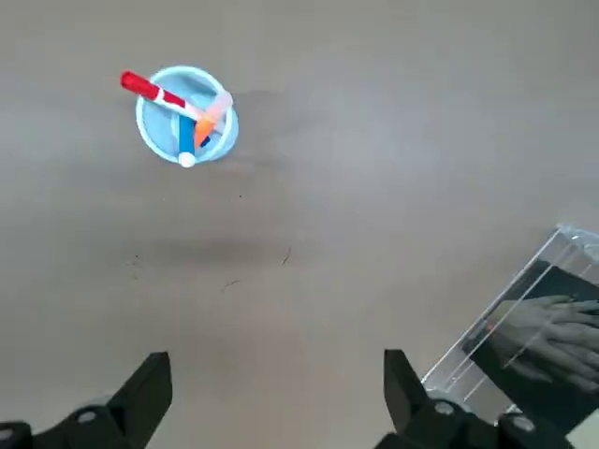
which way to nudge the arm for the book located at (x=539, y=340), left or right
right
How far must you still advance to be level with the book located at (x=539, y=340)?
0.258 meters
